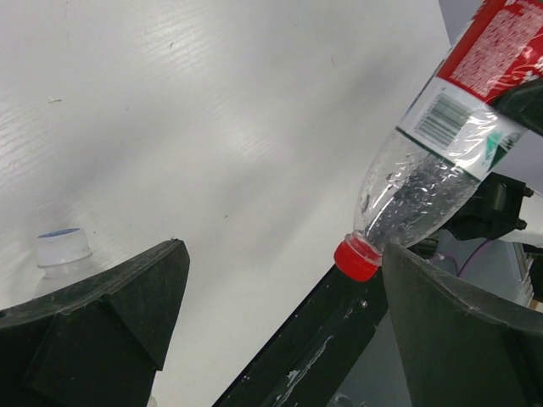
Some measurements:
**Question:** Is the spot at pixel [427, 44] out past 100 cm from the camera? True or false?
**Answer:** false

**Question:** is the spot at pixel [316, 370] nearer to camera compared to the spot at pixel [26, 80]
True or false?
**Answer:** false

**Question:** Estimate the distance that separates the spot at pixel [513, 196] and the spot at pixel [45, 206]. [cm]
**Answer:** In the real scene, the spot at pixel [513, 196] and the spot at pixel [45, 206] are separated by 49.3 cm, point to point.

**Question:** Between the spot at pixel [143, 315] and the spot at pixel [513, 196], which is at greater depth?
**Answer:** Between the spot at pixel [143, 315] and the spot at pixel [513, 196], the more distant from the lens is the spot at pixel [513, 196].

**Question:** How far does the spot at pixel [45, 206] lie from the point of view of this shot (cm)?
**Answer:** As far as I can tell, the spot at pixel [45, 206] is 28.0 cm from the camera.

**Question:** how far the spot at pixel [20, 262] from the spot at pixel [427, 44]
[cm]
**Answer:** Between the spot at pixel [20, 262] and the spot at pixel [427, 44], the distance is 61.2 cm.

